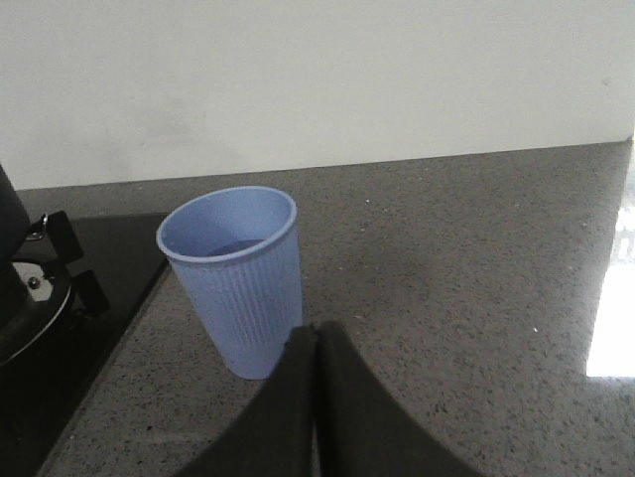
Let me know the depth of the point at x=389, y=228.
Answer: Maybe 17.8 in.
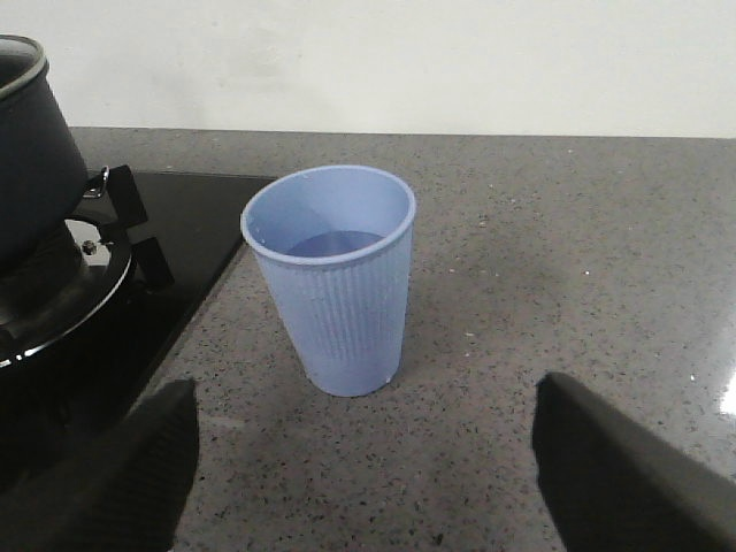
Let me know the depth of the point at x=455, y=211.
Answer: Maybe 17.5 in.
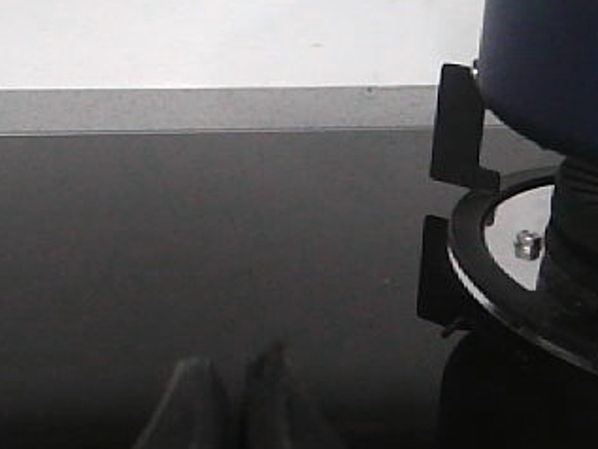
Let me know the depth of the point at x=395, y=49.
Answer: Maybe 22.4 in.
